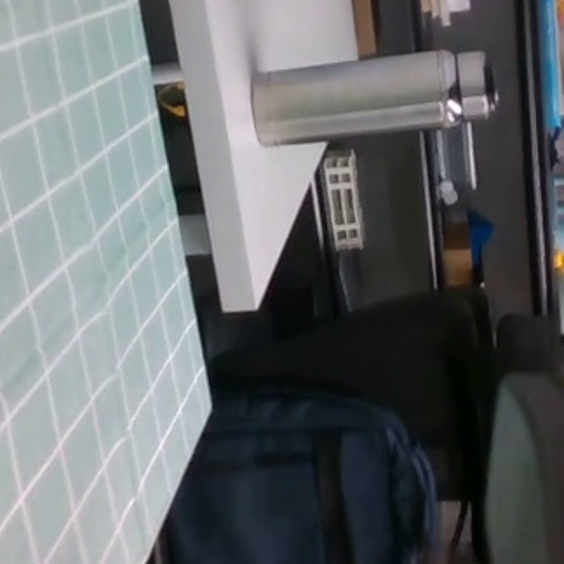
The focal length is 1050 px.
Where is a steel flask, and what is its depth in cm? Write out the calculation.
Location: (373, 96)
Opposite edges: (252, 111), (493, 83)
Size in pixels = √((493 − 252)² + (111 − 83)²) = 243 px
Physical size ≈ 23.8 cm
Distance from the camera = focal length × physical size / size in pixels = 1050 × 23.8 / 243 = 102.8 cm
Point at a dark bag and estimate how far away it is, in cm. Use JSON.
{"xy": [302, 488], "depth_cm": 155.9}
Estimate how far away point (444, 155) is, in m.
2.652
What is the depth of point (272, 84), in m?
1.055
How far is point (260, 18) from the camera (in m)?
1.133
